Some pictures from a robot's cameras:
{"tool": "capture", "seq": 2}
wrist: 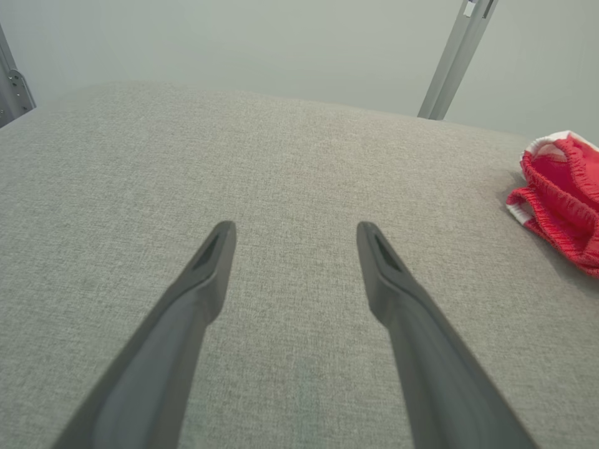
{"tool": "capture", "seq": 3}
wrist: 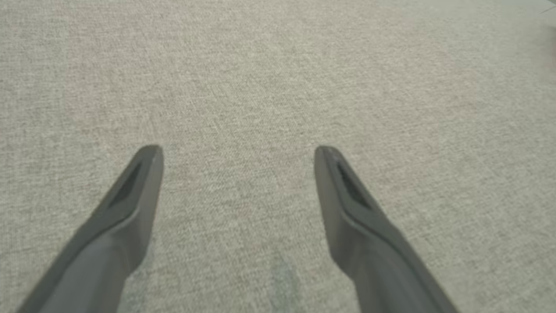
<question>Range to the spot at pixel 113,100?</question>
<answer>The depth is 149 mm.</answer>
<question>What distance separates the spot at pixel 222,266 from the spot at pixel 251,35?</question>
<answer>That's roughly 140 mm.</answer>
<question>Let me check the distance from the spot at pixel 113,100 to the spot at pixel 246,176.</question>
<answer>Best guess: 63 mm.</answer>
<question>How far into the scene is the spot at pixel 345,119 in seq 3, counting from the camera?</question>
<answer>It's 188 mm away.</answer>
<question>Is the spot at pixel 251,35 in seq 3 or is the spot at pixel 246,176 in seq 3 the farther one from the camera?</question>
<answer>The spot at pixel 251,35 in seq 3 is the farther one.</answer>
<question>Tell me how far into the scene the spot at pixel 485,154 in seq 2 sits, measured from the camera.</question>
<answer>I'd estimate 316 mm.</answer>
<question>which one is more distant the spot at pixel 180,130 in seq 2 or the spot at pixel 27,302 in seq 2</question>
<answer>Looks like the spot at pixel 180,130 in seq 2.</answer>
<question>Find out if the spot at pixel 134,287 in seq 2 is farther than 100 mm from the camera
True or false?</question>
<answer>True.</answer>
